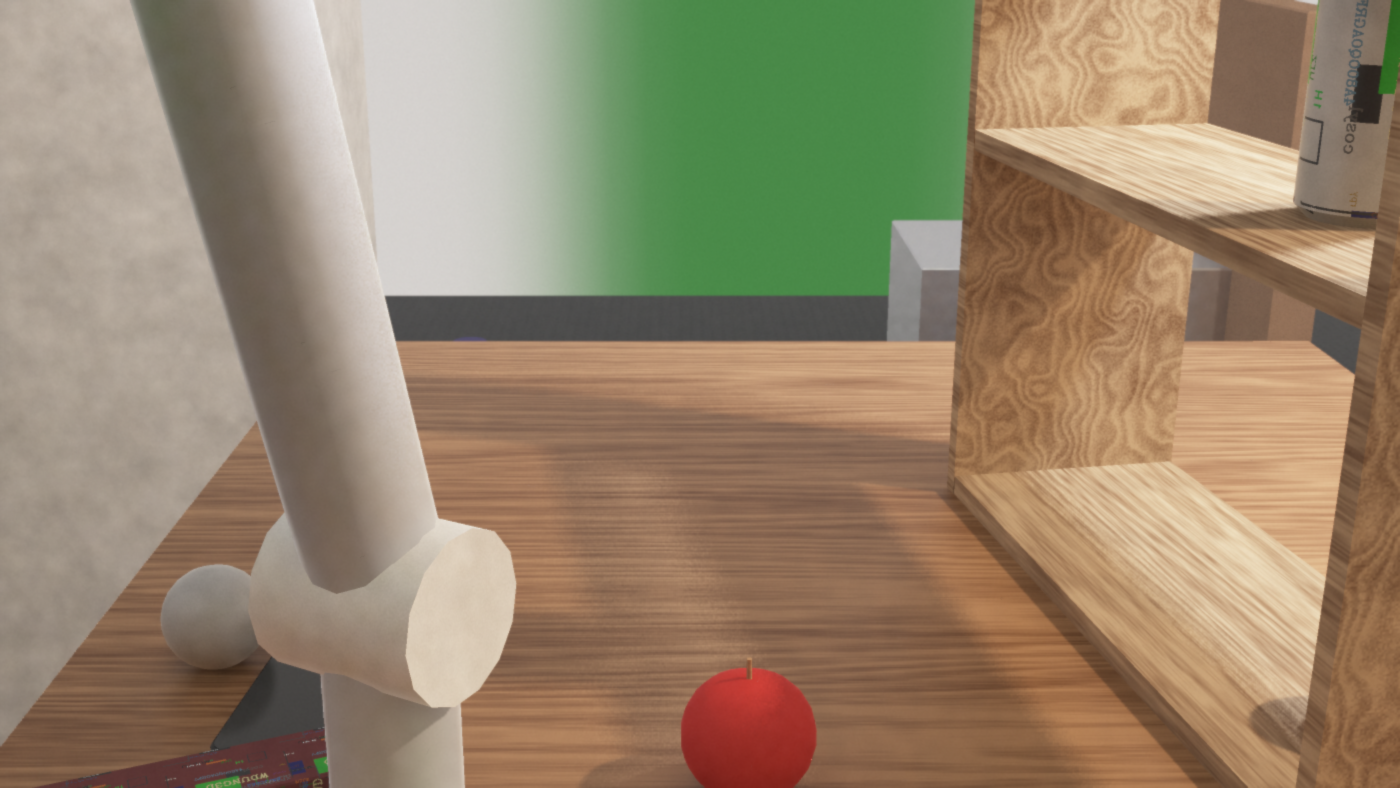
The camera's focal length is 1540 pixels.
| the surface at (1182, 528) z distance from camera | 100.1 cm. |
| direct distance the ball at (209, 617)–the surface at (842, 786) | 34.4 cm. |
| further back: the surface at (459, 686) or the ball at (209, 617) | The ball at (209, 617). |
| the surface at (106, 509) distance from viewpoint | 200.7 cm. |
